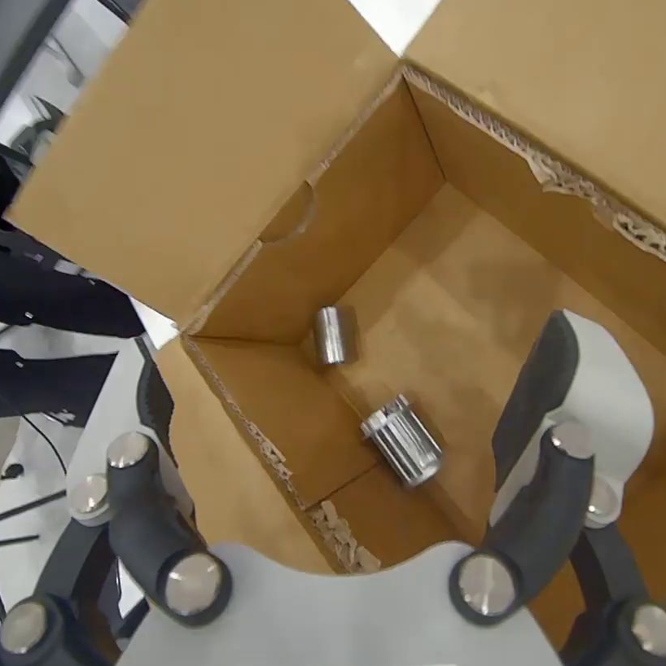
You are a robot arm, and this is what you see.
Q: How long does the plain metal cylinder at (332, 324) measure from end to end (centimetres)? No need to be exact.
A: ~5 centimetres.
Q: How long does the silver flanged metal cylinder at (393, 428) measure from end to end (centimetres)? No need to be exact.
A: ~7 centimetres.
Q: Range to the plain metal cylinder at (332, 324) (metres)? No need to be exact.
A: ~0.37 metres.
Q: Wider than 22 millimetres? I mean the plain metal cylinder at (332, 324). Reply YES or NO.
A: YES.
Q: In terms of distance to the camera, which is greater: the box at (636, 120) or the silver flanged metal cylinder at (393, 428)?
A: The silver flanged metal cylinder.
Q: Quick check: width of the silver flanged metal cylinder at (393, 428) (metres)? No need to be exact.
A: ~0.04 metres.
